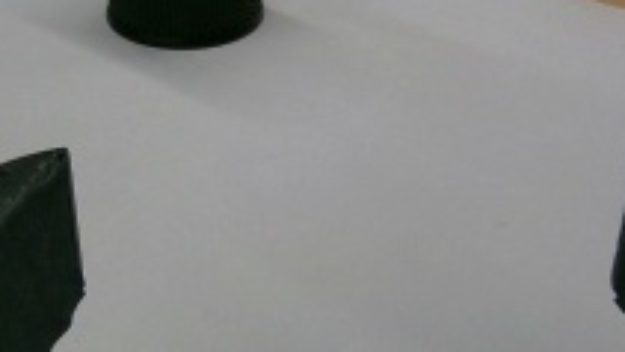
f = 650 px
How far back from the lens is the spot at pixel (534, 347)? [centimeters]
19
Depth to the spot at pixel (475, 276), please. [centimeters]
21
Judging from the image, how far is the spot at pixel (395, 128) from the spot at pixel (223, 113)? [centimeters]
7
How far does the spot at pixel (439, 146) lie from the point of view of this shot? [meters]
0.26
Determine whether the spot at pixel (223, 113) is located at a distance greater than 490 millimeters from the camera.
no
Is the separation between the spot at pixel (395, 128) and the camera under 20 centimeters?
no
